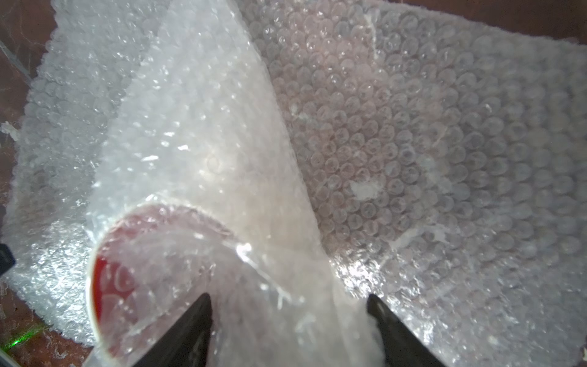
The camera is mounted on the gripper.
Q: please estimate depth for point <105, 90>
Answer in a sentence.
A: Its depth is about 17.0 centimeters.
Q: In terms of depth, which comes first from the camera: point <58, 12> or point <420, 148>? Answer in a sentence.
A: Point <420, 148> is nearer the lens.
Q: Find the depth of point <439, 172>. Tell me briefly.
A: Estimated at 12.7 centimeters.
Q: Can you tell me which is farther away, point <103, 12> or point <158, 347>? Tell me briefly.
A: Point <103, 12>.
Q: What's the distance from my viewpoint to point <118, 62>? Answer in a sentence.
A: It's roughly 16.4 centimeters from the lens.
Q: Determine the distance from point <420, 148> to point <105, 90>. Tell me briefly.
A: Around 24.3 centimeters, point to point.
